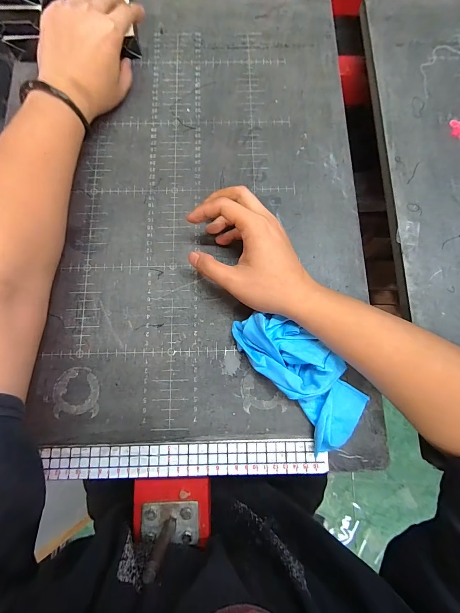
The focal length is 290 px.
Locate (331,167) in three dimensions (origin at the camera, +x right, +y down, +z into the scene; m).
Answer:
(0.129, -0.179, 0.366)

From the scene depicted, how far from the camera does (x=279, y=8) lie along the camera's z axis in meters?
0.413

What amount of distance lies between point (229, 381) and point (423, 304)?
0.775 feet

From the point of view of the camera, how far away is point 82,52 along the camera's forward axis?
302 millimetres

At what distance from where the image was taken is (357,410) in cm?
30.1

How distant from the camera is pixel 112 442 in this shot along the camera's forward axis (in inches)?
11.61

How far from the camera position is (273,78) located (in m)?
0.392

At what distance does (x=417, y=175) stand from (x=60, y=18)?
0.433 m

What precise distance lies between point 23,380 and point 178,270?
7.13 inches

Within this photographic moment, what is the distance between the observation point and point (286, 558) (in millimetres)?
239

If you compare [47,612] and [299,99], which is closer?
[47,612]

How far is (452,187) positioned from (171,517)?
50.4cm

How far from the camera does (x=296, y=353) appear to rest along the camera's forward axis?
0.939 feet

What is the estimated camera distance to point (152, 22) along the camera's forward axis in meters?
0.407

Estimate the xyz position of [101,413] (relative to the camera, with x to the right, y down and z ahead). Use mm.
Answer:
(-136, 113, 302)

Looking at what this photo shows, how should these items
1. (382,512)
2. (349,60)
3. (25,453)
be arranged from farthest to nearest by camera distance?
(382,512) → (349,60) → (25,453)

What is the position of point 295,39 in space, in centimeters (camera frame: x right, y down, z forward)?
(9.2, -37.8, 40.5)

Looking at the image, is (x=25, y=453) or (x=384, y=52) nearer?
(x=25, y=453)

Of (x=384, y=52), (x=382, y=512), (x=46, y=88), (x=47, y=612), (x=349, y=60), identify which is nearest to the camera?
(x=47, y=612)

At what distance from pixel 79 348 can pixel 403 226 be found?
40.2cm

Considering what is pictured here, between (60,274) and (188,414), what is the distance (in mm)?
215

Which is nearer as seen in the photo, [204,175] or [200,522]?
[200,522]

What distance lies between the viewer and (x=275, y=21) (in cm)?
41.0
